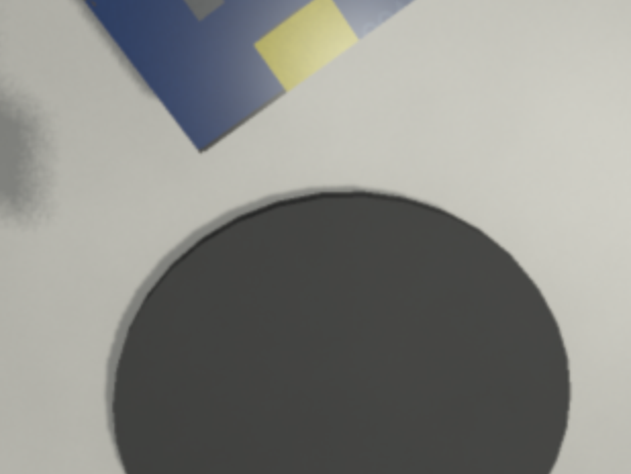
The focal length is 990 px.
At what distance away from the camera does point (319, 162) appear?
188 mm

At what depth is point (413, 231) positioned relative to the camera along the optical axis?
19.0 cm

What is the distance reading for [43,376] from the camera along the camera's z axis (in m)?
0.199

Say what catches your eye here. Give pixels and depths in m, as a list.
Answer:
- coaster [342, 391]: 0.200 m

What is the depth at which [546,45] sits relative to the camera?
7.27 inches
